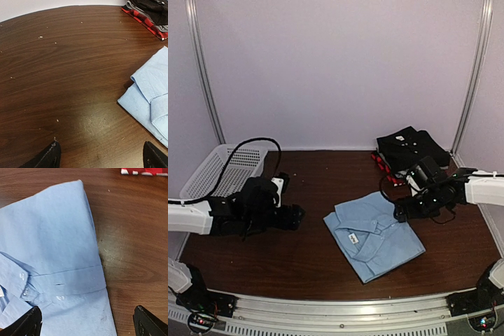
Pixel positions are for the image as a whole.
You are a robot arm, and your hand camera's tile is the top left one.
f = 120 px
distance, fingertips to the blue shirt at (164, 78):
22.4 centimeters
